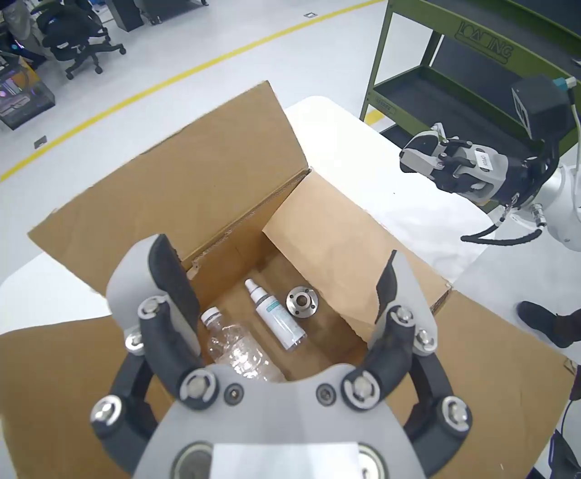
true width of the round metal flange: 5.7 centimeters.
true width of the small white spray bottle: 4.0 centimeters.
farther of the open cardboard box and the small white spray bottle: The small white spray bottle.
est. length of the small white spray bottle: 13.9 centimeters.
